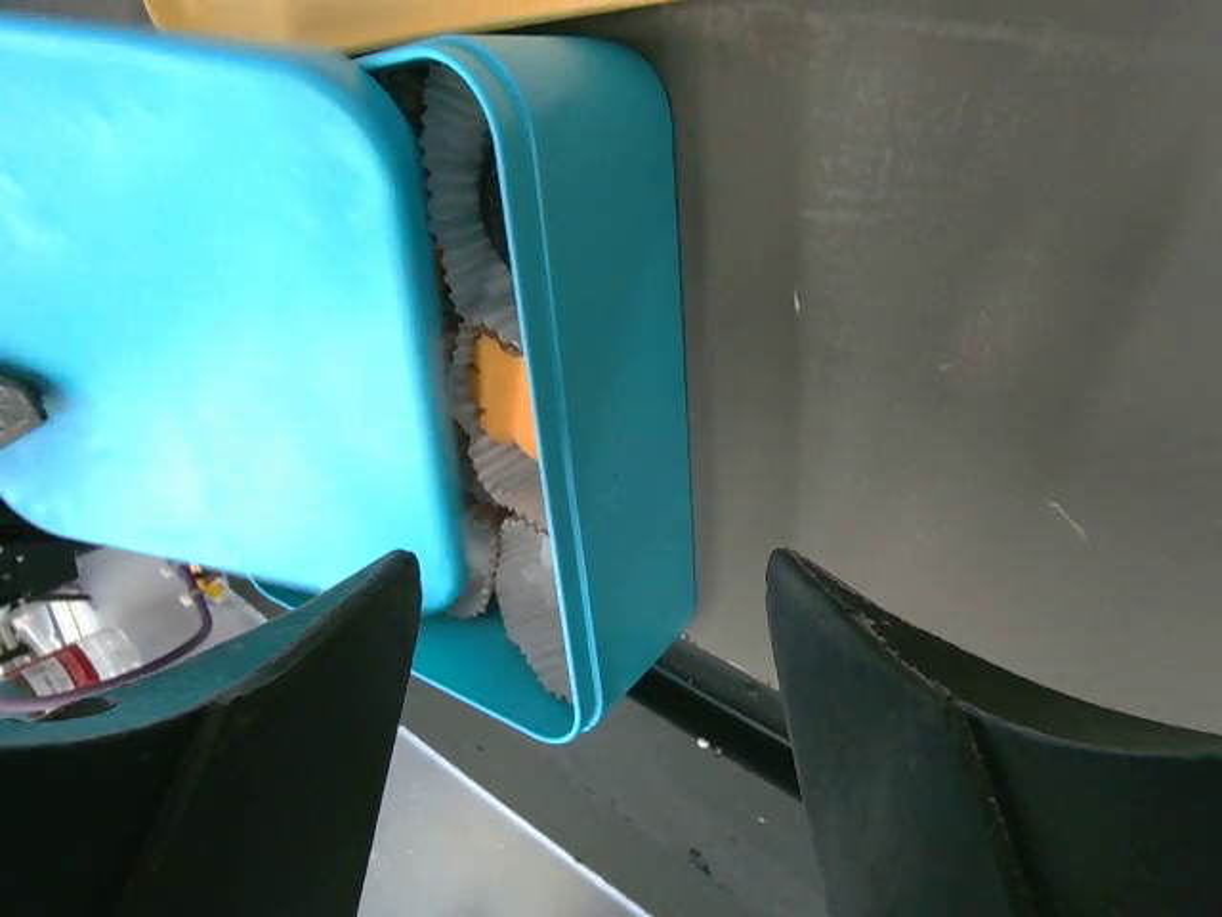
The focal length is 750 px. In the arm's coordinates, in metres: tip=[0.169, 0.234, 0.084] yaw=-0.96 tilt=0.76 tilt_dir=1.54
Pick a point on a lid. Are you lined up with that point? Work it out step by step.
Lid: at (222, 314)
Going straight down, the gripper lands at: (762, 444)
Error right in the picture ≈ -0.129 m
Error up in the picture ≈ 0.030 m
Picture right, in the arm's axes = (cos(yaw), sin(yaw)) = (cos(-0.96), sin(-0.96)) = (0.574, -0.819)
Picture up, in the arm's axes = (-sin(yaw), cos(yaw)) = (0.819, 0.574)
Move = error right × picture right + error up × picture up = -0.129 × (0.574, -0.819) + 0.030 × (0.819, 0.574) = (-0.049, 0.123) m
Target = tip + move = (0.169, 0.234) + (-0.049, 0.123) = (0.120, 0.357) m
Length of the move = √((-0.049)² + 0.123²) = 0.132 m
Lined up (within 0.02 m)? 0.132 ≥ 0.02, so no
